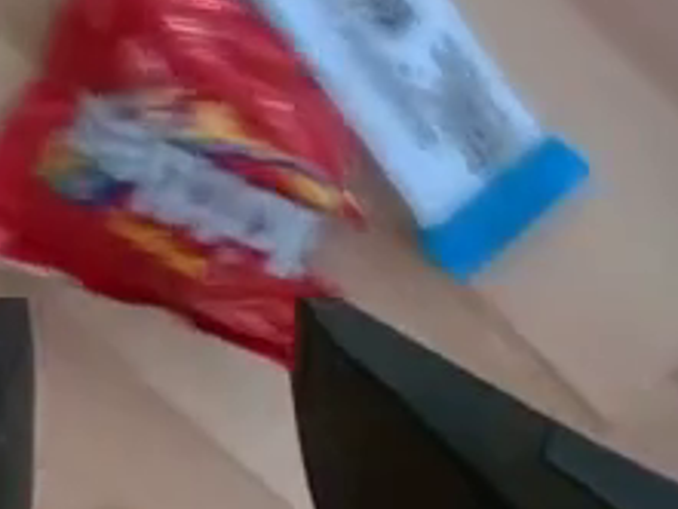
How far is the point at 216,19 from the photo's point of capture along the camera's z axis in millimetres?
179

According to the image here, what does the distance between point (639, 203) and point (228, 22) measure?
9.6 cm

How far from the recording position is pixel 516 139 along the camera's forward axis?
20.3 cm

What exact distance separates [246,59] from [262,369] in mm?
65

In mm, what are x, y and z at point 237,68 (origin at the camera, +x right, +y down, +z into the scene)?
(-18, -34, 180)

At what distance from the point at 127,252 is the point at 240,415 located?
1.96 inches

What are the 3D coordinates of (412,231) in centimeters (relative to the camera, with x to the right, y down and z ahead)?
(1.4, -0.5, 21.2)

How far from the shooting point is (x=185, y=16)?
177 millimetres

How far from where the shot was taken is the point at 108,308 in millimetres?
197

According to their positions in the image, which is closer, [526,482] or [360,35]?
[526,482]

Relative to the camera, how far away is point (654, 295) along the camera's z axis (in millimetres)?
231

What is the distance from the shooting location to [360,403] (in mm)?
91

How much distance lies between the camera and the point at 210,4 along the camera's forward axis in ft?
0.587

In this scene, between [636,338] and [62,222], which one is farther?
[636,338]

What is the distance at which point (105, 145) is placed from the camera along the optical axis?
0.176 meters

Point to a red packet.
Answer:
(161, 188)

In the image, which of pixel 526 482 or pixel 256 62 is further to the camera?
pixel 256 62
